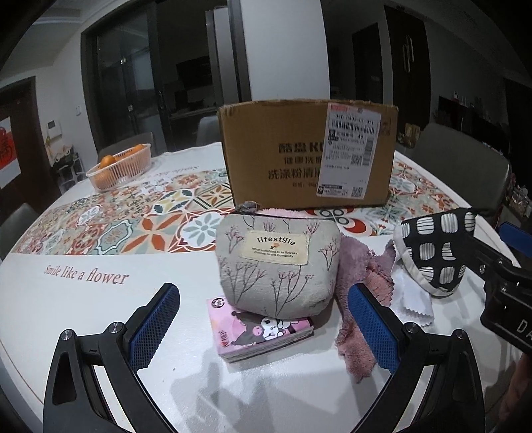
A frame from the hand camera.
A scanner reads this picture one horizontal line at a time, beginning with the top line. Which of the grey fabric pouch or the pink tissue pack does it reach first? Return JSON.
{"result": "the grey fabric pouch"}

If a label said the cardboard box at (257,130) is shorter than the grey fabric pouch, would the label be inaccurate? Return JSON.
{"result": "yes"}

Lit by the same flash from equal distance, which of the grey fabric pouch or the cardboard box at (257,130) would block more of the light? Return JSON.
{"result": "the cardboard box"}

